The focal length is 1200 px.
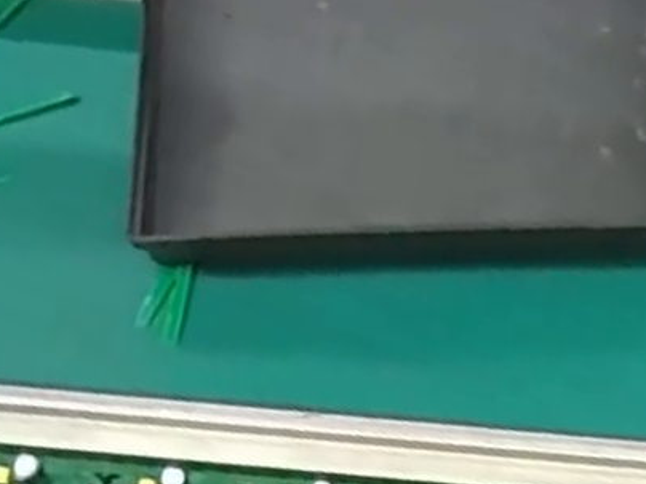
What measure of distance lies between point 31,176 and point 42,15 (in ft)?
0.27

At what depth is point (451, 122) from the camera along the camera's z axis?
18.69 inches

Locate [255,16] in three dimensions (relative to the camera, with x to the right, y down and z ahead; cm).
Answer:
(-2.7, -9.1, 48.6)

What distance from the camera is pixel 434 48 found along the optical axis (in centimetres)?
48.4

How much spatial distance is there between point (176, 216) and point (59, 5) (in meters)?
0.14

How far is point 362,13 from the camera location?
488 millimetres

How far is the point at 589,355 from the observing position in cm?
47.0

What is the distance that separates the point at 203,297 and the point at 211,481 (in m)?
0.07

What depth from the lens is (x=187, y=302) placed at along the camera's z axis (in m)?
0.45

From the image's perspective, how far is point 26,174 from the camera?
19.67 inches

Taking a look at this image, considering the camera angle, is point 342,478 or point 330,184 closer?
point 342,478

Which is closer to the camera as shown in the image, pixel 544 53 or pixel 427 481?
pixel 427 481

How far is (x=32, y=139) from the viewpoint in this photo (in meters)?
0.51

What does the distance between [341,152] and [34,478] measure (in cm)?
16.1

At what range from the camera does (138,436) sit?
43.0 centimetres

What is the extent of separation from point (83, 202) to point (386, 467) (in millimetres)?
167

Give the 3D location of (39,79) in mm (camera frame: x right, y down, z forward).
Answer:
(-118, -69, 518)

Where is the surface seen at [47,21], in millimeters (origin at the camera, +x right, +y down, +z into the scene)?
(-120, -97, 537)

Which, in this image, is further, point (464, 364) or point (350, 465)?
point (464, 364)

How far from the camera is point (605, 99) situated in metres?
0.47
